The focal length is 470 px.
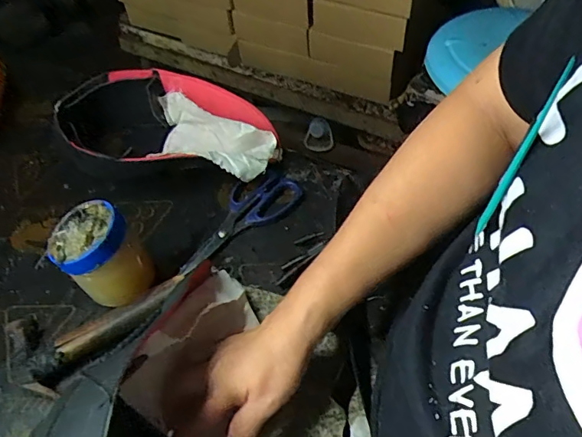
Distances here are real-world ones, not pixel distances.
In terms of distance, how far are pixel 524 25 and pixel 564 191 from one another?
156mm

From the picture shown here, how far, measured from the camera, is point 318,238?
1.691ft

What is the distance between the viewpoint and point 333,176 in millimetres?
589

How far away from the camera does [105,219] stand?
0.44 meters

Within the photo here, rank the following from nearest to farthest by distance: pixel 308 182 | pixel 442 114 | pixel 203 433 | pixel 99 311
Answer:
pixel 442 114, pixel 203 433, pixel 99 311, pixel 308 182

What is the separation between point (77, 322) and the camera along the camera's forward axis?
0.50m

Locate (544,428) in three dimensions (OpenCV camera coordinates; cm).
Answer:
(8.7, 7.2, 16.1)

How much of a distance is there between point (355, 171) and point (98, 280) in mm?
976

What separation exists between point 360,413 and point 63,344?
29.3 cm

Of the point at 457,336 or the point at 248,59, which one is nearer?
the point at 457,336

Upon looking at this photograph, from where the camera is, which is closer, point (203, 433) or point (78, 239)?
point (203, 433)

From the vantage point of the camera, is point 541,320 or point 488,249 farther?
point 488,249

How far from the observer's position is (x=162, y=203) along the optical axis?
59.5 centimetres

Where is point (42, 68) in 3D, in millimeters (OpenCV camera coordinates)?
(-429, -258, 807)

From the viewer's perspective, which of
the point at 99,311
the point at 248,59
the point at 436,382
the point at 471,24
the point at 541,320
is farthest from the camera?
the point at 248,59

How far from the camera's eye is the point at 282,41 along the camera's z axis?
1.14 m

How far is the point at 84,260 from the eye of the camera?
431mm

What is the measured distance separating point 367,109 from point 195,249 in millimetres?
695

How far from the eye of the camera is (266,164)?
575mm

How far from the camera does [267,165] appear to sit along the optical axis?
0.58 metres

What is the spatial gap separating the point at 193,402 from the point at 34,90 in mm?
685

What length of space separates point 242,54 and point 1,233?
77.2cm

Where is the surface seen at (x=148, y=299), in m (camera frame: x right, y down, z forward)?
(-0.146, 0.083, 0.481)
